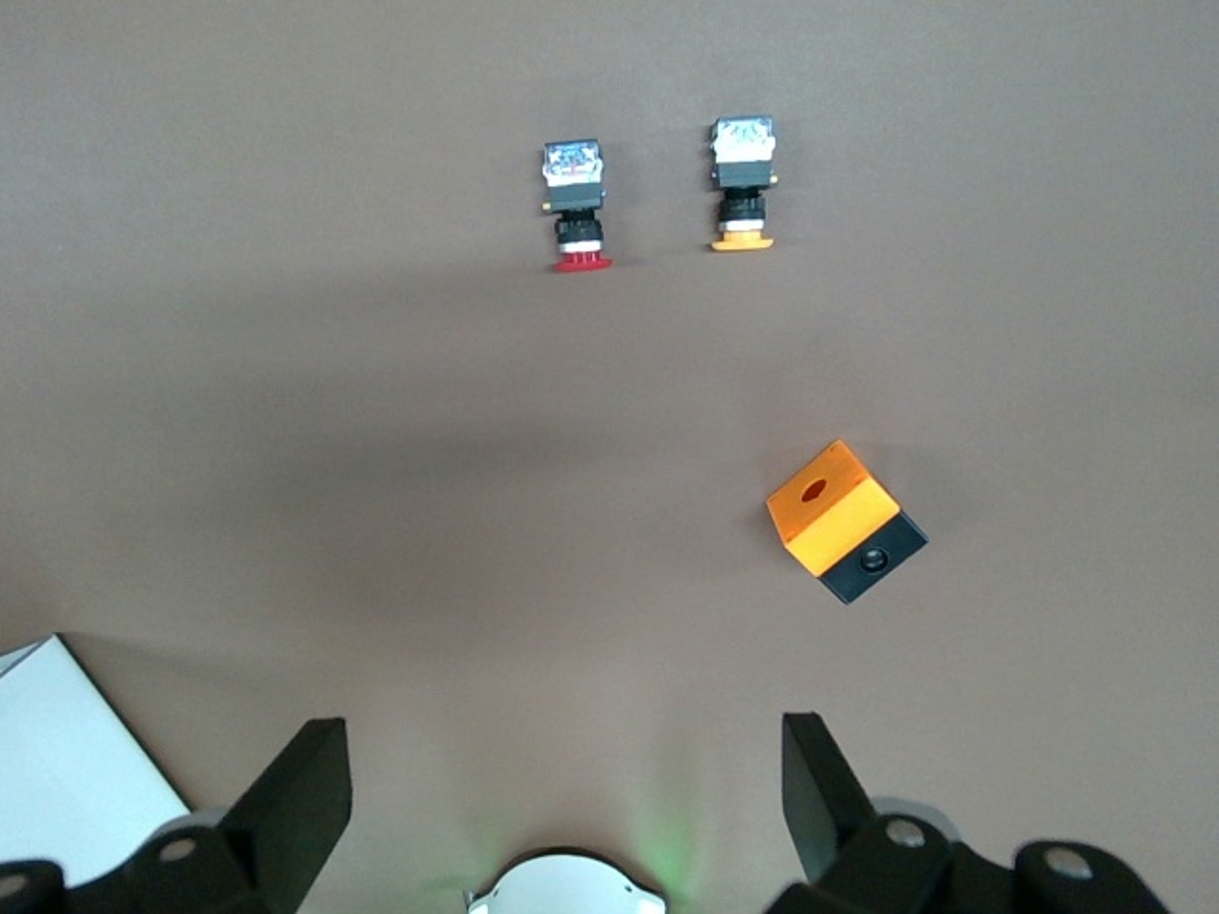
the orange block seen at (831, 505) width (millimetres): 71
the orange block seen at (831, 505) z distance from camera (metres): 0.48
